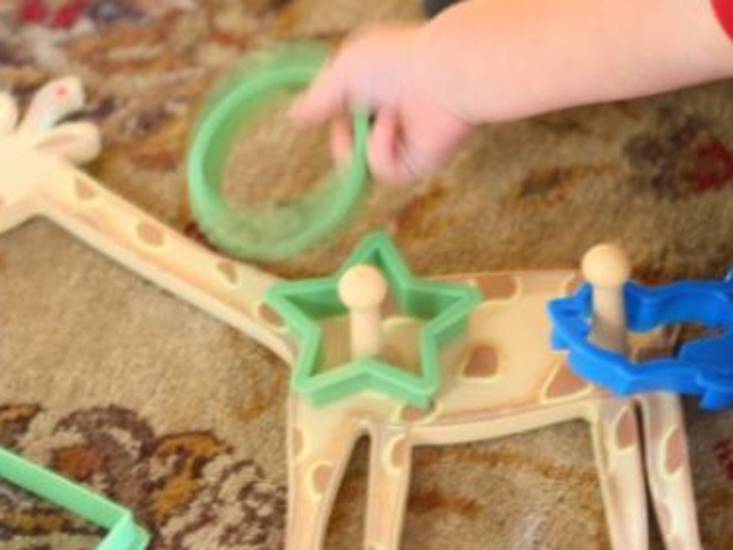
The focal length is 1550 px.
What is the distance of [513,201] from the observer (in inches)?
38.0

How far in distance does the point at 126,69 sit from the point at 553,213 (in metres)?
0.31

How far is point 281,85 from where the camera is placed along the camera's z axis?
994mm

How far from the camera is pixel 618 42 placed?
0.80 metres

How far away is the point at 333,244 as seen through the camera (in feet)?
3.12

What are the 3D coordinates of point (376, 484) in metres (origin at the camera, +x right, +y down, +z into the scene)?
(0.01, 0.11, 0.83)

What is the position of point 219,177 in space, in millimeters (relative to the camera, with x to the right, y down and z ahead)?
(-93, -61, 977)

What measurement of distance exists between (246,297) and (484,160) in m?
0.19

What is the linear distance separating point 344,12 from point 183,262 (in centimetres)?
25

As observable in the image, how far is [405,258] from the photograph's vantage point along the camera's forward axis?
3.10ft

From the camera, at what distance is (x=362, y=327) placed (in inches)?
32.8

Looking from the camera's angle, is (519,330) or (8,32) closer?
(519,330)

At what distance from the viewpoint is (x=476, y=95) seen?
0.84 metres

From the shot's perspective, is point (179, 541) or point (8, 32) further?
point (8, 32)

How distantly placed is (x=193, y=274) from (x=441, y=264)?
0.49ft

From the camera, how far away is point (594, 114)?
100 cm

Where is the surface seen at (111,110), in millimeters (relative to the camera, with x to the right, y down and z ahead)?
(-168, -108, 1024)

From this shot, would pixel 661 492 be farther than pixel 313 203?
No

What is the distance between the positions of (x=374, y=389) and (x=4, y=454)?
203 millimetres

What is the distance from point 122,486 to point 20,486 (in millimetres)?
57

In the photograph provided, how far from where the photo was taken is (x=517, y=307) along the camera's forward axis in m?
0.89
